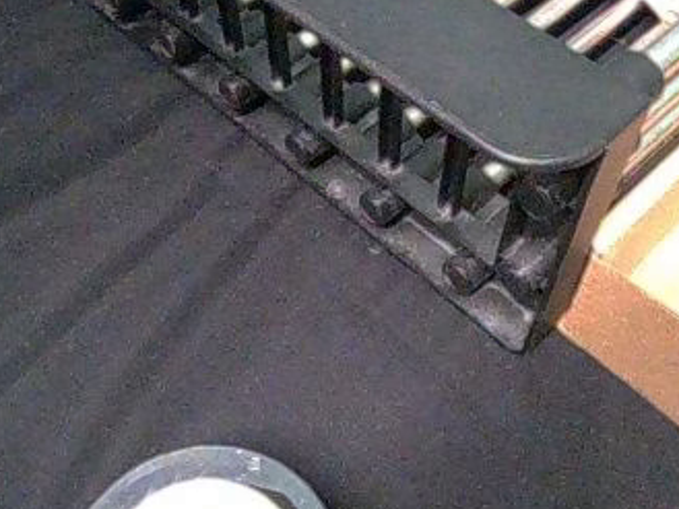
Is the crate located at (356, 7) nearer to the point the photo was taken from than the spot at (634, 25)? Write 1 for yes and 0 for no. 1
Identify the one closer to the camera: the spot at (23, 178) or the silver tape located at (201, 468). silver tape located at (201, 468)
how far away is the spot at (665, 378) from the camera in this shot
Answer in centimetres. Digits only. 19.7
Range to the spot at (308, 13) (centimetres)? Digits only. 16.6
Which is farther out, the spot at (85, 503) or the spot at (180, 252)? spot at (180, 252)
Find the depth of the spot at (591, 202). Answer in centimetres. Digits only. 16.2
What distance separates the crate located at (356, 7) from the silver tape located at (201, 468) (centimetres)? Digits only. 10.3
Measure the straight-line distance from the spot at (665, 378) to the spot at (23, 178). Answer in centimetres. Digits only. 19.9
